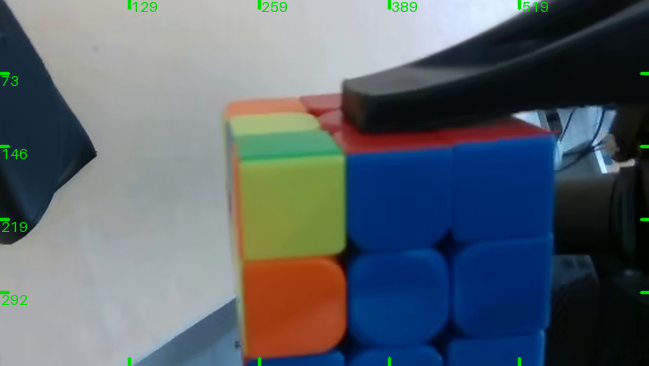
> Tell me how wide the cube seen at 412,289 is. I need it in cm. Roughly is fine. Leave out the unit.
2
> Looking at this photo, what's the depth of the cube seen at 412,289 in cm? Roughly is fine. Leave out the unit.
13
